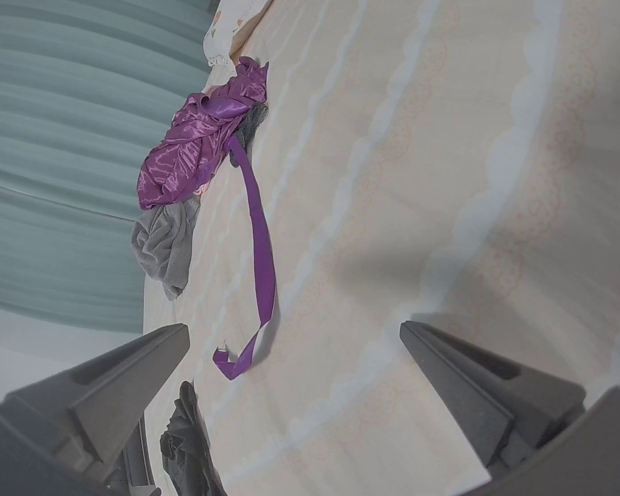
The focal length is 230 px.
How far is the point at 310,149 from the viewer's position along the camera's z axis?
0.563 feet

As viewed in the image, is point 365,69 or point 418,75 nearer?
point 418,75

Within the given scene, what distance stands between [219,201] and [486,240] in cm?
32.8

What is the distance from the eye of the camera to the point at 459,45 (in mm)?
82

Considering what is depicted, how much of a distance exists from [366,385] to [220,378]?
0.662 ft

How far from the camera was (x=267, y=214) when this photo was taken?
0.210 metres

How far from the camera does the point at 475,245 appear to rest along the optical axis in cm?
8.3

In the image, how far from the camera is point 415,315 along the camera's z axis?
0.323ft

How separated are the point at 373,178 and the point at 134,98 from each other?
5.345 ft

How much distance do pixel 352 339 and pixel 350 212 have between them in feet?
0.232

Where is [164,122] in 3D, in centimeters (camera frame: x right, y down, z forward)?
(-93.2, -78.0, 117.2)

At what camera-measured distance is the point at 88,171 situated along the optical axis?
109.6 cm

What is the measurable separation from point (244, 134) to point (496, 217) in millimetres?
288

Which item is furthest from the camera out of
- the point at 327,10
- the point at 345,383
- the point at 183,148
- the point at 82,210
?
the point at 82,210

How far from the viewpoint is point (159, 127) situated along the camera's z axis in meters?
1.172

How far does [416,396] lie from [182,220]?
465mm

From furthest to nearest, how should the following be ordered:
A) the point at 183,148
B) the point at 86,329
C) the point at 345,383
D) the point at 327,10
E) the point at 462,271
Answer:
the point at 86,329 → the point at 183,148 → the point at 327,10 → the point at 345,383 → the point at 462,271

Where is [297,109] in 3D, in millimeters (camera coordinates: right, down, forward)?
(-10, -129, 194)

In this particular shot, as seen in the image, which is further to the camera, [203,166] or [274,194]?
[203,166]

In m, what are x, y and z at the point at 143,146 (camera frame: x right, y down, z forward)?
(-1.092, -0.641, 1.196)

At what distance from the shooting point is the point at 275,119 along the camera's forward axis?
0.225 meters

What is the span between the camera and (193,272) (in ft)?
1.248

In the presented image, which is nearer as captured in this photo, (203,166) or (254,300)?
(254,300)
